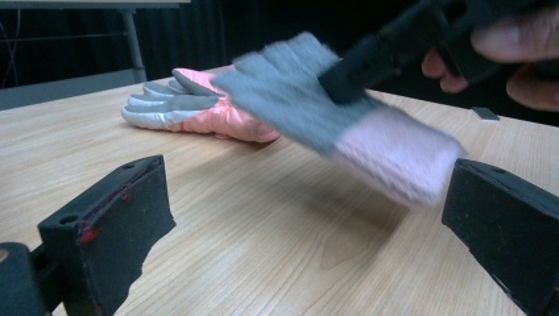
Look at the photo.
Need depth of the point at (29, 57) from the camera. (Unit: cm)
146.4 centimetres

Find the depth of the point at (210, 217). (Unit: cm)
19.9 centimetres

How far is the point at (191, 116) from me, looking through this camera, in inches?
11.8 inches

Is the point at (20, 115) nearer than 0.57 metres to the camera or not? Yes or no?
Yes

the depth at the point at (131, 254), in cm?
7.3 centimetres

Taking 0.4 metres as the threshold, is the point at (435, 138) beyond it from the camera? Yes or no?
No

